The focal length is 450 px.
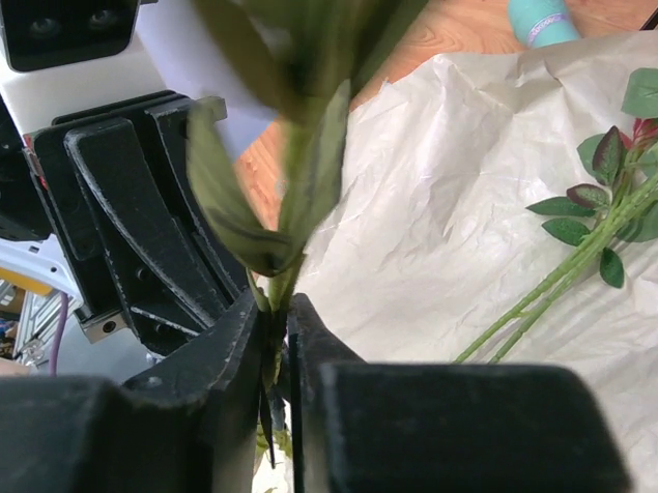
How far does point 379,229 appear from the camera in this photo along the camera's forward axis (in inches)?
16.84

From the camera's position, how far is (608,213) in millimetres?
313

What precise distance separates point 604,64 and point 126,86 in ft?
1.137

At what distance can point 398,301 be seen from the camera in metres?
0.397

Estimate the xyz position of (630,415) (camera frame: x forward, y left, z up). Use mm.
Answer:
(265, -171, -96)

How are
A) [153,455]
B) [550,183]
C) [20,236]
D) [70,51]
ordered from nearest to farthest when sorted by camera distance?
1. [153,455]
2. [70,51]
3. [20,236]
4. [550,183]

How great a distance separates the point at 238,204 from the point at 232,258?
0.074 metres

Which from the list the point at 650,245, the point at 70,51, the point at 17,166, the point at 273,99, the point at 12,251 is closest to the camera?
the point at 273,99

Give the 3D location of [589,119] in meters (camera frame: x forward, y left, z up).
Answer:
(0.340, -0.191, 0.094)

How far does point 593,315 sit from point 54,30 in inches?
12.88

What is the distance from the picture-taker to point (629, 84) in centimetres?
29.9

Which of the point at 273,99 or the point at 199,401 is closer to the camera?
the point at 199,401

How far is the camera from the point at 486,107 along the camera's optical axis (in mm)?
390

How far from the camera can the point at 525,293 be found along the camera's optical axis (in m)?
0.331

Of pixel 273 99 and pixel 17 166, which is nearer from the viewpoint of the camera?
pixel 273 99

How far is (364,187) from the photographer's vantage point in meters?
0.449

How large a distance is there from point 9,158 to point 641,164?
0.366 metres

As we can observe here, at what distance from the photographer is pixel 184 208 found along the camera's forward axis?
0.163 metres

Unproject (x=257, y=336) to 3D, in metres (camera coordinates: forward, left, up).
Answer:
(0.116, 0.019, -0.023)

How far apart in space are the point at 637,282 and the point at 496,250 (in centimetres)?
9.3

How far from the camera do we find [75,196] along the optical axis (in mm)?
153

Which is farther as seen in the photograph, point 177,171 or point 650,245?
point 650,245

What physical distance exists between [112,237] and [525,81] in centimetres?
33.7
